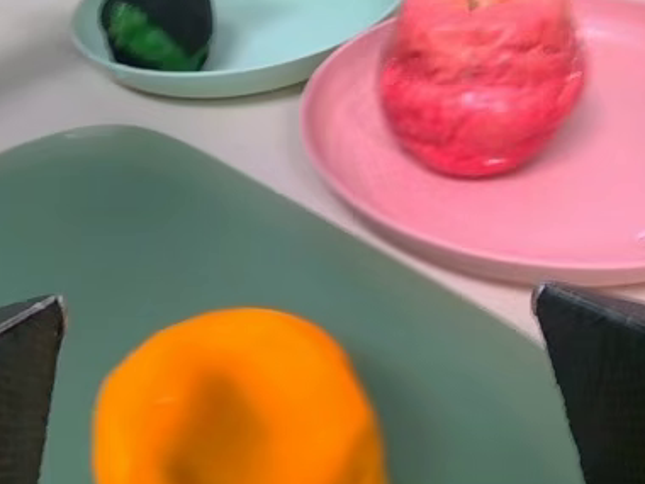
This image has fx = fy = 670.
pixel (296, 204) distance to camera = 27cm
measured depth of pixel (353, 123) = 31cm
farther from camera (pixel (41, 146) vs pixel (386, 272)) = pixel (41, 146)
measured depth of pixel (134, 189) = 29cm
viewer distance to pixel (425, 107) = 26cm
depth reading for pixel (340, 208) = 28cm
